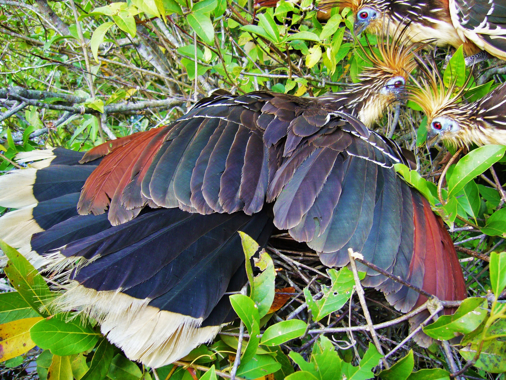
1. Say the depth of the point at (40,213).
~69.7 cm
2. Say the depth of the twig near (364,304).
~51.0 cm
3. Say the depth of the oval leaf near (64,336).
~54.3 cm
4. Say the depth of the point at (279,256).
~73.5 cm
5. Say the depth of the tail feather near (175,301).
~58.4 cm
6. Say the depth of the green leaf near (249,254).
~54.2 cm
